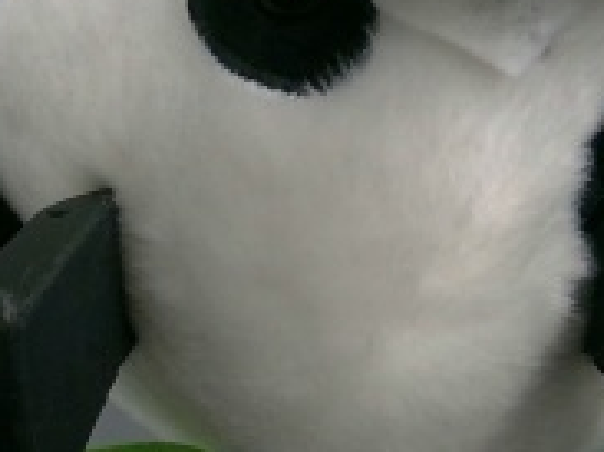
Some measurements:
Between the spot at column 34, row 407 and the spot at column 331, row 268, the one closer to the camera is the spot at column 34, row 407.
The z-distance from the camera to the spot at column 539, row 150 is 9.4 cm.
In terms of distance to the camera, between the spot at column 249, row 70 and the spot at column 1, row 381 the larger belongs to the spot at column 249, row 70.
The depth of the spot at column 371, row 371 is 10.0 cm.
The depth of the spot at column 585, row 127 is 9.4 cm.
